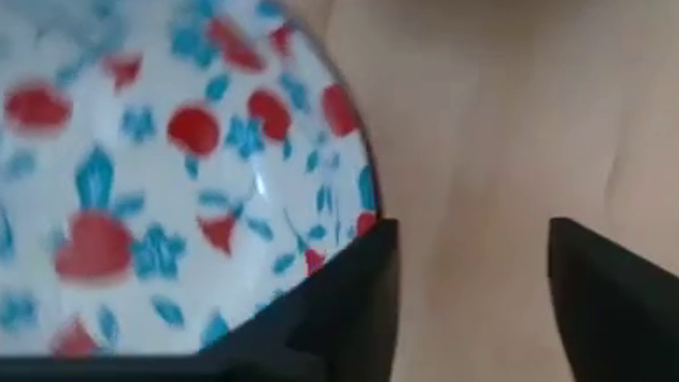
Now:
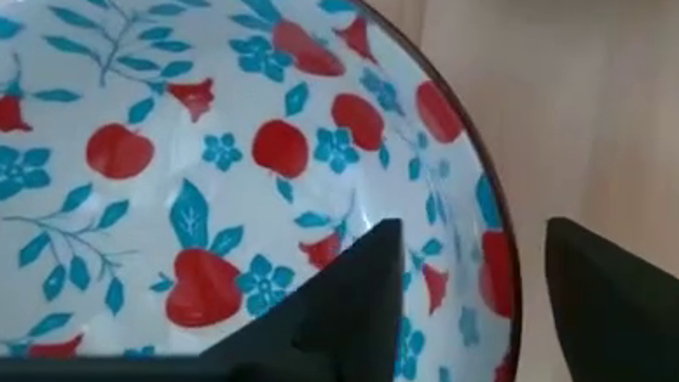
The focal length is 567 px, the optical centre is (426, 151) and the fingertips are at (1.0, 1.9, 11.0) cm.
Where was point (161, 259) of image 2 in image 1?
[58, 215]
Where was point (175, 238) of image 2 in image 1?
[76, 198]
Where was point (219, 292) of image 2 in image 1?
[110, 252]
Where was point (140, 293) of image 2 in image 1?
[31, 246]
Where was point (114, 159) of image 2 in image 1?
[30, 119]
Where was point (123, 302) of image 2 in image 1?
[12, 252]
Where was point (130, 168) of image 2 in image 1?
[44, 129]
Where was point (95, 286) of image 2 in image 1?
out of view
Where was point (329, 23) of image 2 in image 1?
[259, 25]
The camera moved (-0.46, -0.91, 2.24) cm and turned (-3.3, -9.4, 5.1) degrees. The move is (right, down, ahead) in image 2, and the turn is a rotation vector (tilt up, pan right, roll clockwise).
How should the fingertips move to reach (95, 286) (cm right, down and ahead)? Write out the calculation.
In image 1: out of view, so can't triangulate
Depth ~ 12.9 cm
Right of the camera = (x - centre x) * depth / focal length = (95 - 426) * 12.9 / 567 = -7.5 cm
Down from the camera = (y - centre y) * depth / focal length = (286 - 151) * 12.9 / 567 = 3.1 cm
Offset = (right, down, depth) - fingertips = (-7.5, 3.1, 12.9) - (1.0, 1.9, 11.0) = (-8.5, 1.2, 1.9) cm
If I closed now, would that point be between the fingertips? no
